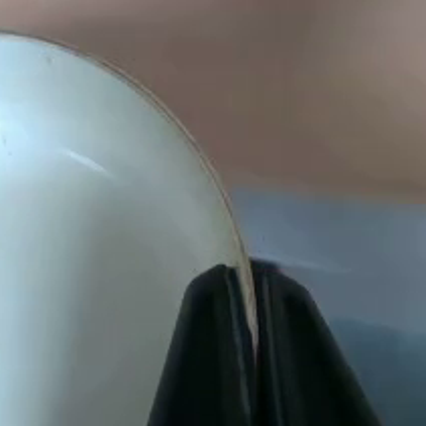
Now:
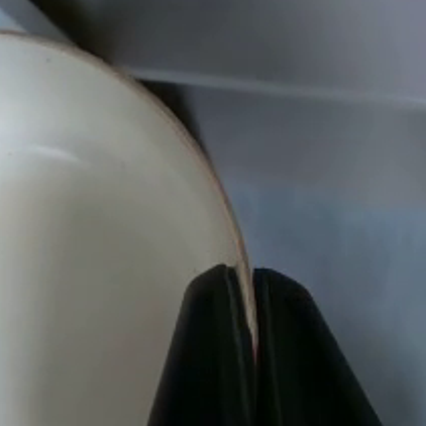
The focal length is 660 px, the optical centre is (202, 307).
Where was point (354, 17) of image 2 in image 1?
[416, 229]
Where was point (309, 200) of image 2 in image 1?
[374, 328]
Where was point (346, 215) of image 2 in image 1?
[406, 342]
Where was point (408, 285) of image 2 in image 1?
out of view
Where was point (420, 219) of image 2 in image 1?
out of view
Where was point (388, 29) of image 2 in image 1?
out of view
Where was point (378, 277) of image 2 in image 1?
out of view
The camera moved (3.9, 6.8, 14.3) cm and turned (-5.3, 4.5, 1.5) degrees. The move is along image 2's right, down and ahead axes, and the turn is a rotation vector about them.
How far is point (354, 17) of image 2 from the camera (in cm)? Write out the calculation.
Same point in image 1: (416, 229)
Lens distortion: small
Corrected for the turn = (416, 229) rotated by (5.3, -4.5, -1.5) degrees = (360, 164)
Shift in y = 164 - 17 = 147 px
Pixels from centre = 164 - 307 = -143 px
Depth = (focal length × move down - pixels from centre × move ahead) / shift = (660 × 6.8 - (-143) × 14.3) / 147 = (4488 - (-2044.9)) / 147 = 6532.9 / 147 = 44.4 cm
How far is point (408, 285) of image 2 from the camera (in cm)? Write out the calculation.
Same point in image 1: out of view, so can't triangulate
Depth by eye ≈ 76.6 cm
